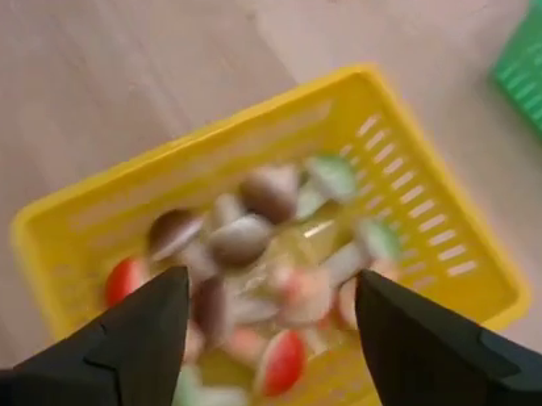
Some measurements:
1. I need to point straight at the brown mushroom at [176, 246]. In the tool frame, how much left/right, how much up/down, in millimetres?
left by 35, down by 20
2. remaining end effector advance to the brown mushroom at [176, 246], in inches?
2.6
